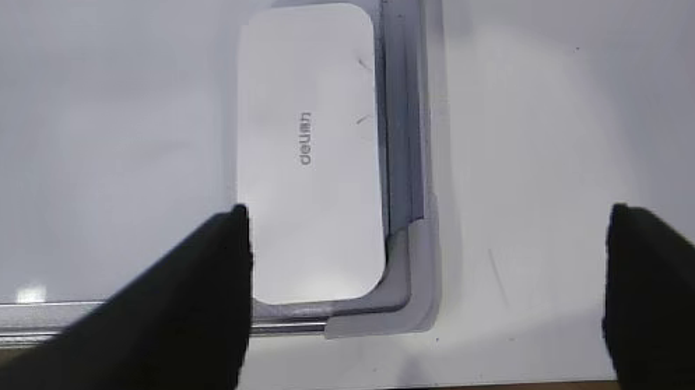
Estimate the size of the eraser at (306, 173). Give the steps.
Physical span ~ 13.3 cm
Edge pixels: (299, 5), (313, 301)
Span in the image = sqrt((313 - 299)**2 + (301 - 5)**2) = 296 px
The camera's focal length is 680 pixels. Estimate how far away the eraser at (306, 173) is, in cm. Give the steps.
Distance = focal length * physical span / span in the image = 680 * 13.3 / 296 = 30.6 cm
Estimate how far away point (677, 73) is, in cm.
33.5
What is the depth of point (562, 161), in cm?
33.1
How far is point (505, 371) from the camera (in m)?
0.31
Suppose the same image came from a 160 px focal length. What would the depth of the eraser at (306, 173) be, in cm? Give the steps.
Distance = focal length * physical span / span in the image = 160 * 13.3 / 296 = 7.2 cm
